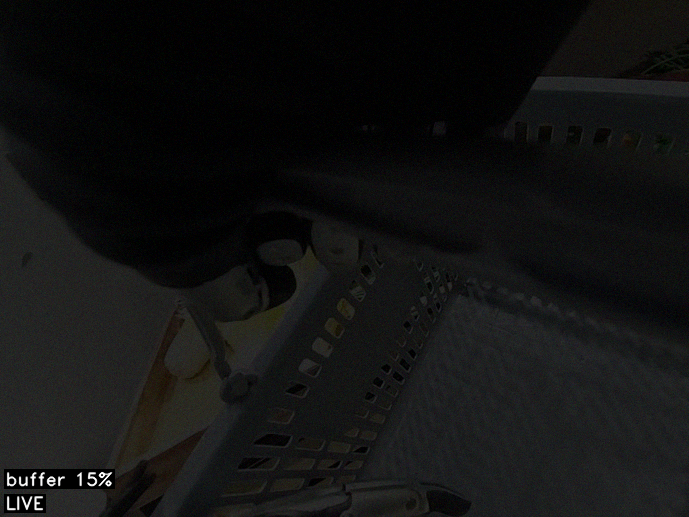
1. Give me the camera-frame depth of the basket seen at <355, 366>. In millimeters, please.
223
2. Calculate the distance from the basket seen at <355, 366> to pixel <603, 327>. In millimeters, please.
192
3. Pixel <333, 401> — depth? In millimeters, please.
214
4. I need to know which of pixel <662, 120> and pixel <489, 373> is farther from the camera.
pixel <489, 373>
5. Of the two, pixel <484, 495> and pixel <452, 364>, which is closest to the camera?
pixel <484, 495>
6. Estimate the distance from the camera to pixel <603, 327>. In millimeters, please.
246
